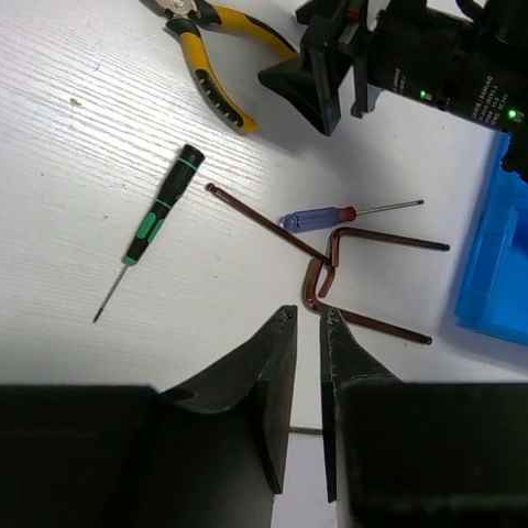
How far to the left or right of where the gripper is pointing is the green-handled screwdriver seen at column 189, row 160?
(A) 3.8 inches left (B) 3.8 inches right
A

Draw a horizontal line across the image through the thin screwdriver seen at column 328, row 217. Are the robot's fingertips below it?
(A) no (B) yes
B

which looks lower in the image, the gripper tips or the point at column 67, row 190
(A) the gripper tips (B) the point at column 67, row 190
A

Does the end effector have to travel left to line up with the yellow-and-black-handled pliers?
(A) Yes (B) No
A

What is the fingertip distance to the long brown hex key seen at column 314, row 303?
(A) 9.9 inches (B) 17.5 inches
A

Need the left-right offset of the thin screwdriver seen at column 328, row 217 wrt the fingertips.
0.3 inches right

